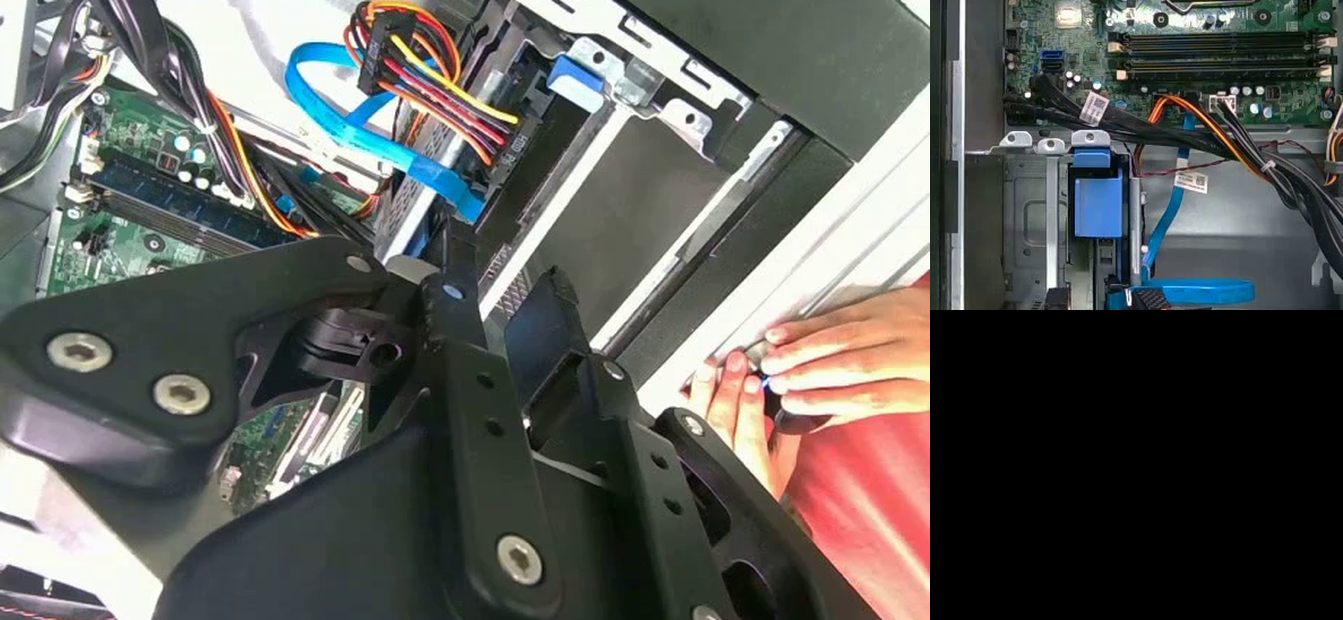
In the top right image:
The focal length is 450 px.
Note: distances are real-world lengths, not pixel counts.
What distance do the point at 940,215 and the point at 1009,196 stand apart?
168 mm

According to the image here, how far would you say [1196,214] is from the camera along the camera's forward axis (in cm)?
36.4

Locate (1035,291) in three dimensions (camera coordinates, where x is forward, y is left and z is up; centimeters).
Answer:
(35.2, 8.0, -10.8)

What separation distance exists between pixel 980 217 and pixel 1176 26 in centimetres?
20.1

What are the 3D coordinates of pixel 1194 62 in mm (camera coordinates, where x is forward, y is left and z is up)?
(335, -41, 68)

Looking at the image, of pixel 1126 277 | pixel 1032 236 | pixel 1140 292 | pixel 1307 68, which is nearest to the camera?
pixel 1140 292

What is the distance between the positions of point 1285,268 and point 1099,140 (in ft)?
0.752

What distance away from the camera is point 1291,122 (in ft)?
1.145

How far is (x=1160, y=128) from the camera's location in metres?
0.281

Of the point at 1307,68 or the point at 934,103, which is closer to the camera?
the point at 934,103

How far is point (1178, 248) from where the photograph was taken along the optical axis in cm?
36.3

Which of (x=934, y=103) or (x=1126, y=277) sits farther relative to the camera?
(x=1126, y=277)

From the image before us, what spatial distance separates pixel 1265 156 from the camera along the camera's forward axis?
295 millimetres

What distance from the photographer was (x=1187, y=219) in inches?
14.33

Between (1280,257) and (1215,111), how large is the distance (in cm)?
13.1

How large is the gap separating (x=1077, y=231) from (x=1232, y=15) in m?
0.224

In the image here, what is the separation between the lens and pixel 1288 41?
1.114 feet

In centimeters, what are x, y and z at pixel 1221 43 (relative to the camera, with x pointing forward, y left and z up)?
(33.7, -6.1, 8.2)

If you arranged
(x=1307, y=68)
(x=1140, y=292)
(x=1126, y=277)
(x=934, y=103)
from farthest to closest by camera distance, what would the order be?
(x=1307, y=68) > (x=1126, y=277) > (x=934, y=103) > (x=1140, y=292)

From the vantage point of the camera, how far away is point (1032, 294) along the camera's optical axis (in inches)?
13.85

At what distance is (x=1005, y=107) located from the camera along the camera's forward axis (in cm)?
32.2

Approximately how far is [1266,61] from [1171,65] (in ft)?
0.221

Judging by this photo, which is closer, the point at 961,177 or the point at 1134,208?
the point at 961,177
